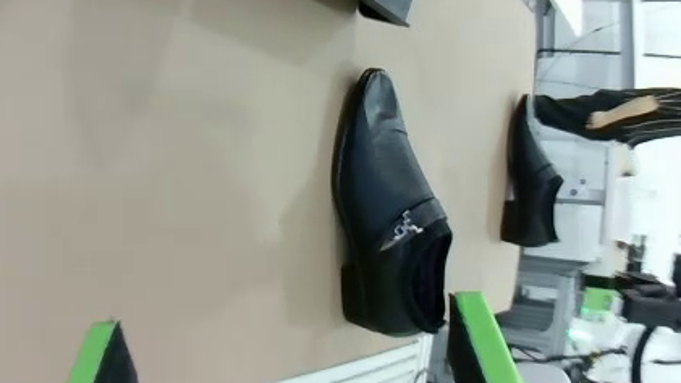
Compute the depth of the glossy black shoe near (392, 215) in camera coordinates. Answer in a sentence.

The glossy black shoe near (392, 215) has a depth from the camera of 547 millimetres.

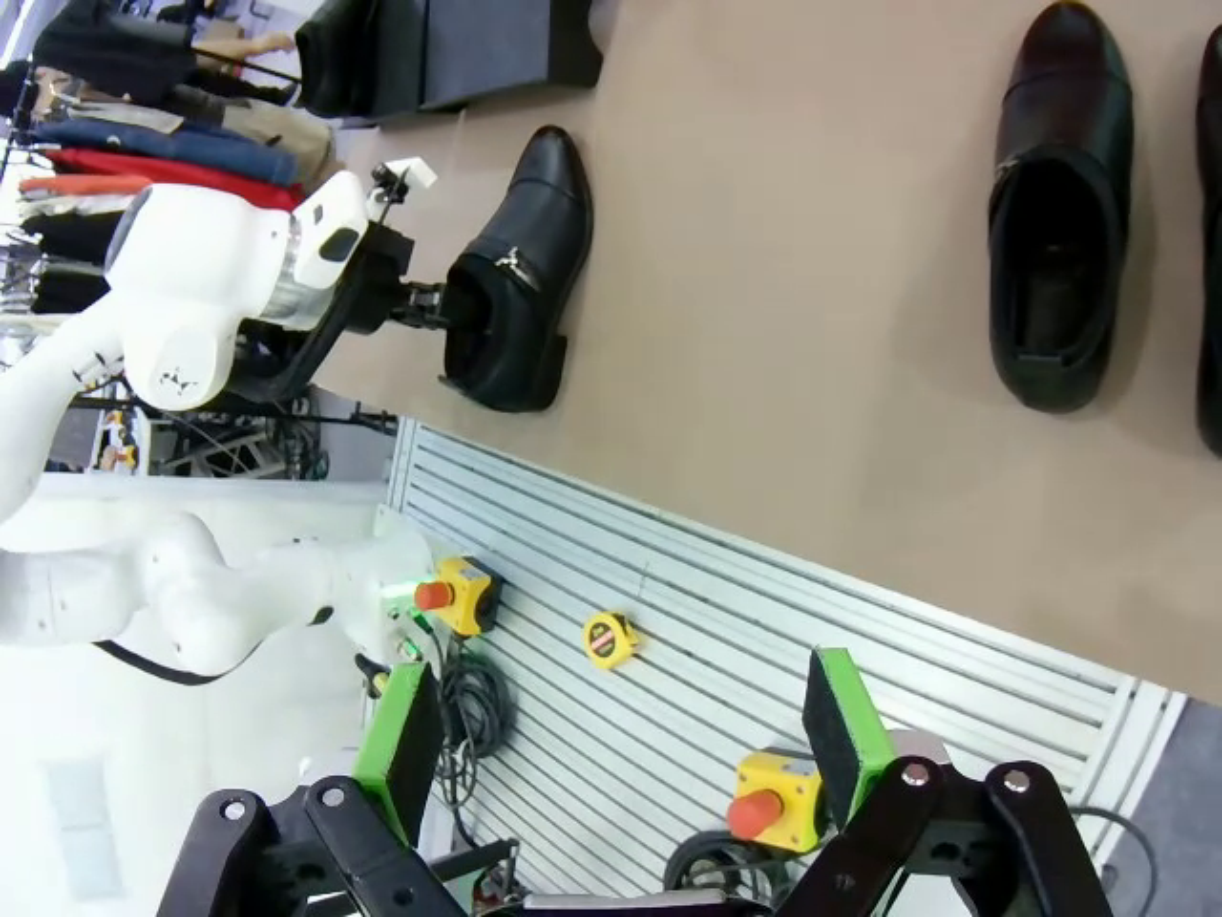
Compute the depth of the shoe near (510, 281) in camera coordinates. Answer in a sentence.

The shoe near (510, 281) has a depth from the camera of 565 millimetres.

